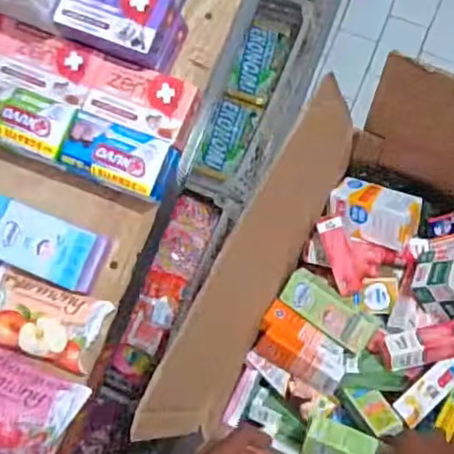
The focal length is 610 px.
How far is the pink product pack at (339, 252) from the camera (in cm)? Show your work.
Edges: (326, 217), (355, 294)
Physical size ~ 10.0 cm
Apparent size = sqrt((355 - 326)**2 + (294 - 217)**2) = 82 px
Depth = focal length * physical size / apparent size = 610 * 10.0 / 82 = 74.4 cm
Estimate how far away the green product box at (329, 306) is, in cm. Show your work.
Edges: (287, 281), (371, 341)
Physical size ~ 12.3 cm
Apparent size = sqrt((371 - 287)**2 + (341 - 281)**2) = 103 px
Depth = focal length * physical size / apparent size = 610 * 12.3 / 103 = 72.8 cm
